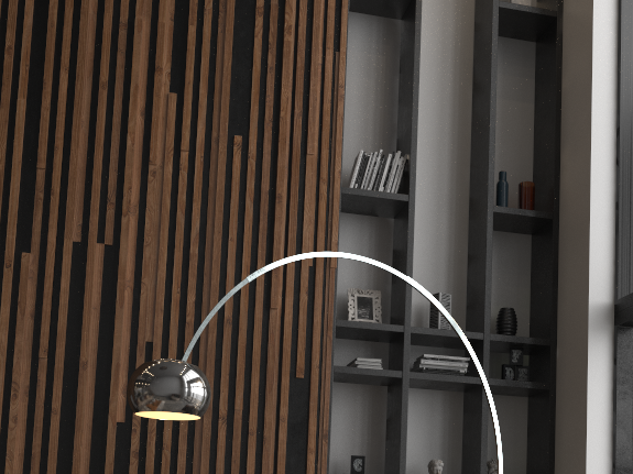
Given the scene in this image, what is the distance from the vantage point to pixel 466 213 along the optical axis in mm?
6483

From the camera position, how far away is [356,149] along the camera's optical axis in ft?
21.2

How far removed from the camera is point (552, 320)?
237 inches

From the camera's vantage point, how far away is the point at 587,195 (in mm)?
5875

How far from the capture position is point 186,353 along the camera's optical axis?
3785 millimetres

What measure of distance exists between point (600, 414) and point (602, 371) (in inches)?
10.0

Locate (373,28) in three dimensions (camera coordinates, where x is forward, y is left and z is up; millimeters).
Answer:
(6734, -381, 1332)

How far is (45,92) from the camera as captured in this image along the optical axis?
5.63m

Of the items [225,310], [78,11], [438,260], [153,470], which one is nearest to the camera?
[153,470]

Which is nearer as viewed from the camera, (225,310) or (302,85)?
(225,310)

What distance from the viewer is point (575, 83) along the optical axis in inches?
248

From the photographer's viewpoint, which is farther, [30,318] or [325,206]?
[325,206]

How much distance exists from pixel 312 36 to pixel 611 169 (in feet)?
6.38

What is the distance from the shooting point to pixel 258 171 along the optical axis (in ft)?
18.9

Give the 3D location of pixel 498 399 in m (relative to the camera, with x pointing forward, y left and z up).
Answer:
(6.15, -1.18, -1.04)

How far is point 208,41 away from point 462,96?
5.89 ft

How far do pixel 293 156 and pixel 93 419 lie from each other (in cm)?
190

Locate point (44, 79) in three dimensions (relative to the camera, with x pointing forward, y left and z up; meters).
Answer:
(5.65, 1.49, 0.83)

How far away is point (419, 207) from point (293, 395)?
168cm

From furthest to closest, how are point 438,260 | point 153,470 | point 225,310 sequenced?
point 438,260 → point 225,310 → point 153,470

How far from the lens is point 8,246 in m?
5.33

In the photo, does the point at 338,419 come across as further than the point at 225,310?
Yes

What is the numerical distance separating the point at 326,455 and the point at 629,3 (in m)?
3.31
